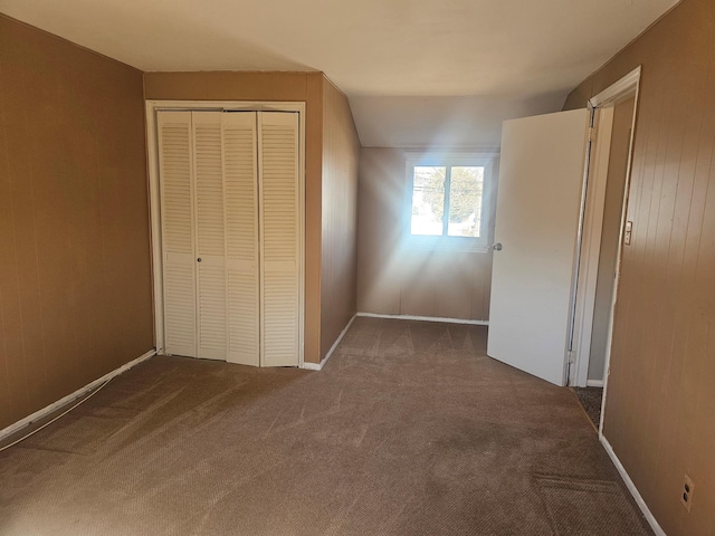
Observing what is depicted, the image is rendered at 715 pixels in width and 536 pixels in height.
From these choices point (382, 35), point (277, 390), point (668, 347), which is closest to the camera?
point (668, 347)

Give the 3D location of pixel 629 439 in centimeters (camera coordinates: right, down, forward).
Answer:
(135, 85, 213)

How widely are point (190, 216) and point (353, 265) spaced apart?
6.23ft

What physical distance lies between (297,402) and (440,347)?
1.67 m

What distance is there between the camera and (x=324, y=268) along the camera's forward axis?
347cm

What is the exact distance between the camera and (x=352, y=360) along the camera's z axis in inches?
145

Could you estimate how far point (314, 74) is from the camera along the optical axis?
3.15m

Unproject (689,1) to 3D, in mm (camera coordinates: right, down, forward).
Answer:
(1390, -1114, 1796)

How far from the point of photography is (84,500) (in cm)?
192

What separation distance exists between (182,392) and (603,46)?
341 centimetres

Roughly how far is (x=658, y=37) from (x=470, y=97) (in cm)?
177

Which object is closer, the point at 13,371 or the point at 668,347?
the point at 668,347

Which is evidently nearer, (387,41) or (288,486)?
(288,486)

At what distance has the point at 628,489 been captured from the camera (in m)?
2.07

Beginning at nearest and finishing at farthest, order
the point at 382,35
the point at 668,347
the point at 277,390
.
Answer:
the point at 668,347 → the point at 382,35 → the point at 277,390

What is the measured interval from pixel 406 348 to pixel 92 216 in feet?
8.96

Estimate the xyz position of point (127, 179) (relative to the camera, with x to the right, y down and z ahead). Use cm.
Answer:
(-174, -67, 325)

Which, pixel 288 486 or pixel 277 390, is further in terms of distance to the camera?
pixel 277 390

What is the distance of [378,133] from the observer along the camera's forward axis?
4516 mm

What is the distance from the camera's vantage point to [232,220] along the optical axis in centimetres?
336

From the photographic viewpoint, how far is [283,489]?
2025mm

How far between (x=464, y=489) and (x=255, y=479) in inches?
39.7

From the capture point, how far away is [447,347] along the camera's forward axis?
13.3ft
